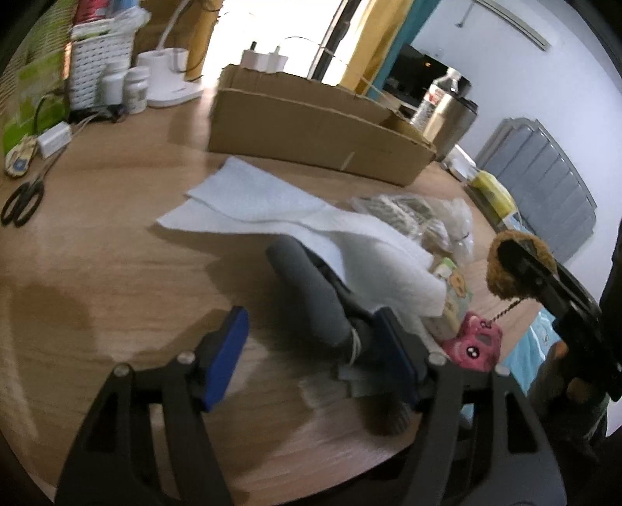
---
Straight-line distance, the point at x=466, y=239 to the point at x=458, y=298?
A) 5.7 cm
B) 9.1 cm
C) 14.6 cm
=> B
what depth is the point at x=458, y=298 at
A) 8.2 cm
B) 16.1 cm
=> B
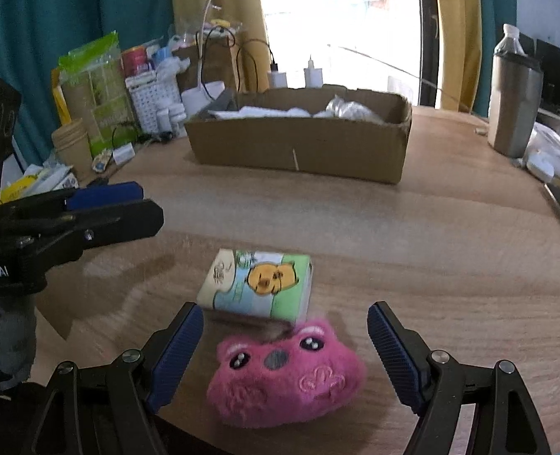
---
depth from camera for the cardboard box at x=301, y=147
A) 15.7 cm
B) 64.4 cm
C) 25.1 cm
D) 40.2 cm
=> C
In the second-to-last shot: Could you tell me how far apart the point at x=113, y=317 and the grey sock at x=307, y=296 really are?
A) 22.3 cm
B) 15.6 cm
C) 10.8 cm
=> C
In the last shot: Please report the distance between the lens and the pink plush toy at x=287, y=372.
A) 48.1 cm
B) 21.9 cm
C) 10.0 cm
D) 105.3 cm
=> C
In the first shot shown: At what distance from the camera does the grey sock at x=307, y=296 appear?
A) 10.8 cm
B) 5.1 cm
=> A
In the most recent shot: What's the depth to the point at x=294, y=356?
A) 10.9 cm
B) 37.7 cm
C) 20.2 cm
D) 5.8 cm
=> A
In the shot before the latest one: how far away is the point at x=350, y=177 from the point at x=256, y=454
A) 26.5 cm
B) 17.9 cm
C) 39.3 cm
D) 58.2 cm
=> A
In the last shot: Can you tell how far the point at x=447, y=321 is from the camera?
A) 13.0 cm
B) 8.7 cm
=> A
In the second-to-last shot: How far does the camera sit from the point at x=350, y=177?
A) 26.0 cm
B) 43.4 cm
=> A
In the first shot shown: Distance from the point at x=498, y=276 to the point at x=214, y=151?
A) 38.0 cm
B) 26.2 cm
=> B
